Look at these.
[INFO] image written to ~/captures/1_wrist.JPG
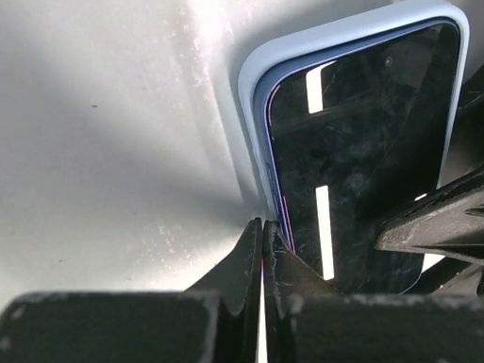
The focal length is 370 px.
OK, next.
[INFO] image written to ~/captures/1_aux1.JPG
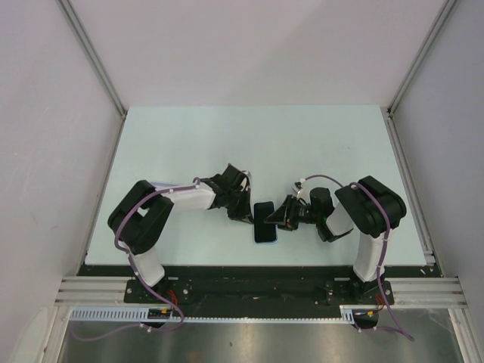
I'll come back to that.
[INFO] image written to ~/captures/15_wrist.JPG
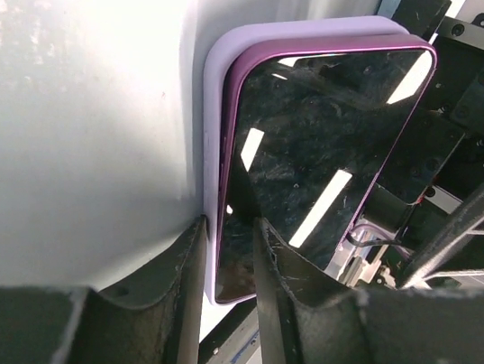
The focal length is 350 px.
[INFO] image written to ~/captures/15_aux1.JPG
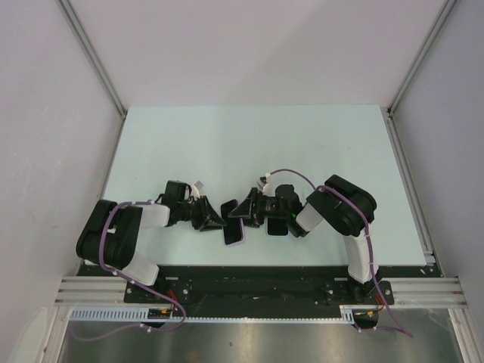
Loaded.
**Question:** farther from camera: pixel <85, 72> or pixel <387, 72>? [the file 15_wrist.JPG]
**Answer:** Pixel <387, 72>

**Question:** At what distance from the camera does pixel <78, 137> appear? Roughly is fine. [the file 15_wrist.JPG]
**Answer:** 8 centimeters

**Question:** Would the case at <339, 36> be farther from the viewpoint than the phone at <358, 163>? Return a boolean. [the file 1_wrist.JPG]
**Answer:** False

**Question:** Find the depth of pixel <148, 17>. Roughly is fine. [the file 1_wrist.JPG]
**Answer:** 10 centimeters

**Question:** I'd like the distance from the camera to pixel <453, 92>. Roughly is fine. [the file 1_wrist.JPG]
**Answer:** 13 centimeters

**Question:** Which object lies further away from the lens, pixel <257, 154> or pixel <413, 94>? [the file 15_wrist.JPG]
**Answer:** Pixel <413, 94>

